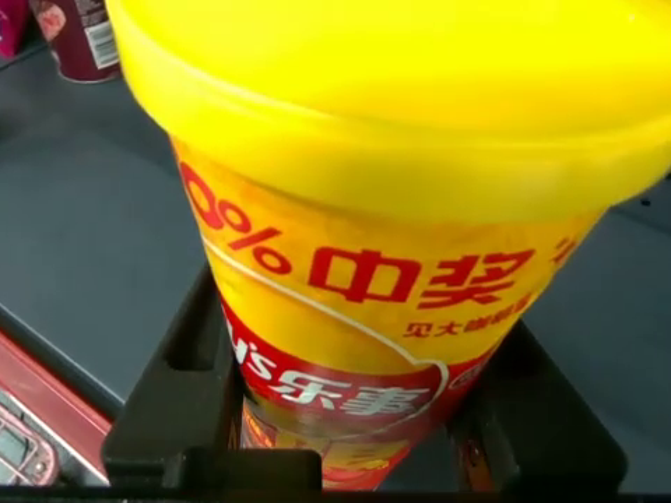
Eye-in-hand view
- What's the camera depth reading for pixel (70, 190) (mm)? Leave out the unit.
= 296
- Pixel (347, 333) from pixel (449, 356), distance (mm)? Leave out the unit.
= 17
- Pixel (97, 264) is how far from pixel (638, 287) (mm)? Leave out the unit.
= 331
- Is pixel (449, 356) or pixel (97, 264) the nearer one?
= pixel (449, 356)
